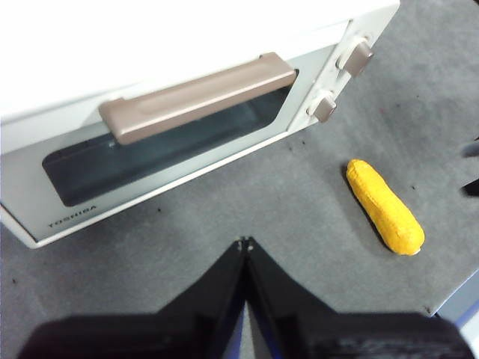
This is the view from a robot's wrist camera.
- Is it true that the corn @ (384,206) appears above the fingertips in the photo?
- Yes.
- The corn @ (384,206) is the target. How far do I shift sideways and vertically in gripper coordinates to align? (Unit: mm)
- Right by 164 millimetres / down by 100 millimetres.
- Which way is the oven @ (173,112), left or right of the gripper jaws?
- Left.
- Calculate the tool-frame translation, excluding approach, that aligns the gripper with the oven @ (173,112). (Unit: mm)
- Left by 45 millimetres / up by 37 millimetres.
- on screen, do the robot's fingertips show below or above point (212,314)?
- Above.
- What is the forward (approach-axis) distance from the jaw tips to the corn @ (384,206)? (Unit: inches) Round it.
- 10 inches.
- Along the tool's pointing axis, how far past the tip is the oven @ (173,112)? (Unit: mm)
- 104 millimetres.
